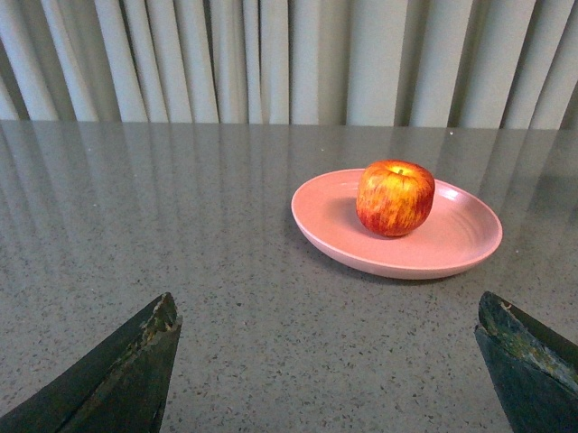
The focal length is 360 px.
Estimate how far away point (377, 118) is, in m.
0.708
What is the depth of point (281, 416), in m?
0.191
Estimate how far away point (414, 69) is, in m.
0.688
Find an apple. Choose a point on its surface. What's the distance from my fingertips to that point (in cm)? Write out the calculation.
Where the fingertips would meet: pixel (320, 297), depth ≈ 10.2 cm
Apple: pixel (396, 188), depth ≈ 30.7 cm
Forward = object depth - fingertip depth = 30.7 - 10.2 = 20.5 cm
Right of the fingertips ≈ 8.2 cm
Down from the fingertips ≈ -4.9 cm
Straight-line distance = √(forward² + right² + down²) = √(20.5² + 8.2² + (-4.9)²) = 22.6 cm
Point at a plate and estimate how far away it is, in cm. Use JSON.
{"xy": [458, 236], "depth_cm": 34.6}
